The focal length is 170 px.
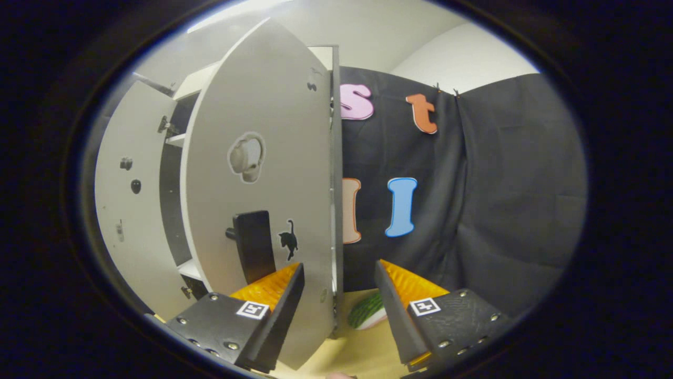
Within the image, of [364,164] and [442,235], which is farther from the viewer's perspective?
[442,235]

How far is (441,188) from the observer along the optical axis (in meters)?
0.746

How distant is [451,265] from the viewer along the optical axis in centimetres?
78.9

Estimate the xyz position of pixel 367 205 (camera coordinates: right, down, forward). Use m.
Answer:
(0.130, 0.054, 0.703)

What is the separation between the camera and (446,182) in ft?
2.436

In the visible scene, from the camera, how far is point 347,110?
0.649 meters

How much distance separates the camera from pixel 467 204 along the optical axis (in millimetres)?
746

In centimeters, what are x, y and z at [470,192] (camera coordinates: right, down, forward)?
(74.9, -0.5, 72.5)

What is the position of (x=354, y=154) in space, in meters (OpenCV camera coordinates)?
(0.072, -0.183, 0.671)

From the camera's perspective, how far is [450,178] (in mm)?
739

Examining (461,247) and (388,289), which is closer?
(388,289)

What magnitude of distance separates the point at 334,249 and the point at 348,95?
715 mm

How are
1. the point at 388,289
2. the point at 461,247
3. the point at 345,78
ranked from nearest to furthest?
the point at 388,289 < the point at 345,78 < the point at 461,247

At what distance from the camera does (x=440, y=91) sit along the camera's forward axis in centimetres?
72.1

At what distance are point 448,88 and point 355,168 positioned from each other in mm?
1011

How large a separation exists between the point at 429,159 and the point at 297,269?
2.711 ft

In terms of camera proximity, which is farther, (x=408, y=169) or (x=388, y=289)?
(x=408, y=169)

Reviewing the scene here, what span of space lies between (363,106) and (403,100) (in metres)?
0.235

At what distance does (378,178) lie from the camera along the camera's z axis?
2.292ft

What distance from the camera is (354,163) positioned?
2.214 ft

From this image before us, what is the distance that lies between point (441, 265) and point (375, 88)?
3.909 feet

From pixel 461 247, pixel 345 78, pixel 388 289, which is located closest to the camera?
pixel 388 289
